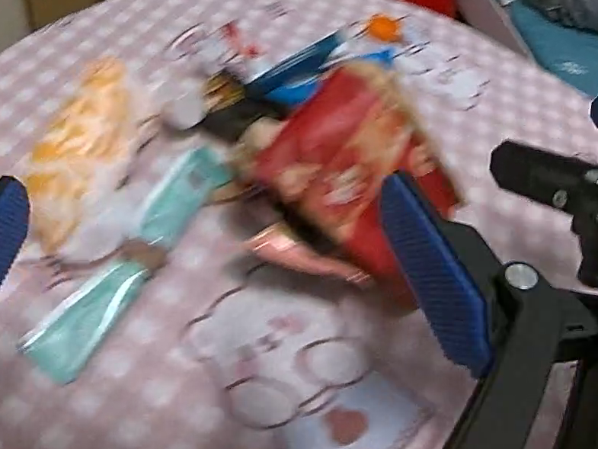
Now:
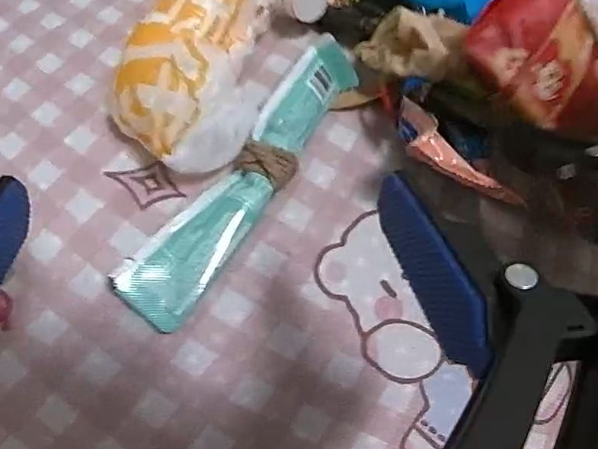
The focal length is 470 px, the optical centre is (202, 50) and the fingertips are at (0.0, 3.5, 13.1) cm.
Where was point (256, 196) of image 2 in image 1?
[131, 280]
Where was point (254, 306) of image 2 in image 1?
[132, 365]
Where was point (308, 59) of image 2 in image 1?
[182, 163]
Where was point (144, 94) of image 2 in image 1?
[39, 201]
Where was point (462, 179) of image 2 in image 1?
[300, 267]
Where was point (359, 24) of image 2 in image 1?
[236, 126]
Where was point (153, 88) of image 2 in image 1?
[45, 197]
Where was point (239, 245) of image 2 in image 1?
[120, 317]
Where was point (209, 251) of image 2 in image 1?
[96, 321]
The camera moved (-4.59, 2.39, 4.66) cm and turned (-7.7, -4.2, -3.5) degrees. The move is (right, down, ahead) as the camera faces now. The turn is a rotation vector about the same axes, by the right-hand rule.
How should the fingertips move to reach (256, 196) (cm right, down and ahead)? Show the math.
Same point in image 1: (131, 280)
Lens distortion: too large to triangulate
Estimated depth ~ 17.5 cm
Right of the camera ~ 2.1 cm
Down from the camera ~ 5.6 cm
Offset = (right, down, depth) - fingertips = (2.1, 5.6, 17.5) - (0.0, 3.5, 13.1) = (2.1, 2.1, 4.4) cm
Is that point where the fingertips would close? no
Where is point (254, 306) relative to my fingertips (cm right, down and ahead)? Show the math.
Same point in image 1: (132, 365)
Lens distortion: too large to triangulate
Estimated depth ~ 15.5 cm
Right of the camera ~ 1.9 cm
Down from the camera ~ 9.5 cm
Offset = (right, down, depth) - fingertips = (1.9, 9.5, 15.5) - (0.0, 3.5, 13.1) = (1.9, 6.0, 2.4) cm
Is that point where the fingertips would close? no
